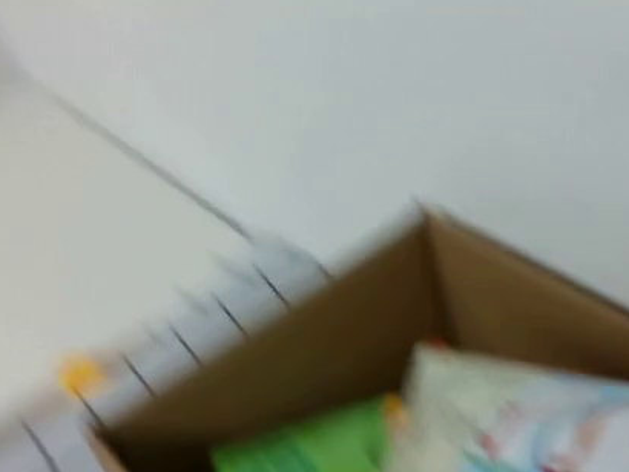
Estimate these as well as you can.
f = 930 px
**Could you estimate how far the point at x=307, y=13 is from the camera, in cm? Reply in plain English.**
The point at x=307, y=13 lies at roughly 47.9 centimetres from the camera.

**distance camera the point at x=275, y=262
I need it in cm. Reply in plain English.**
From where the picture was taken, the point at x=275, y=262 is about 71.3 centimetres away.

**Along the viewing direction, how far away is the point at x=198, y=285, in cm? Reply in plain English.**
The range from the camera to the point at x=198, y=285 is 72.0 centimetres.

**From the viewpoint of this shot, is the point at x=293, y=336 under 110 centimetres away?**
Yes

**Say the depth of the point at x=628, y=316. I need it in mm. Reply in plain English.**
The distance between the lens and the point at x=628, y=316 is 388 millimetres.

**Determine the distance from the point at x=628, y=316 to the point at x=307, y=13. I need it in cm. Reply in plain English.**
The estimated distance from the point at x=307, y=13 to the point at x=628, y=316 is 21.9 centimetres.

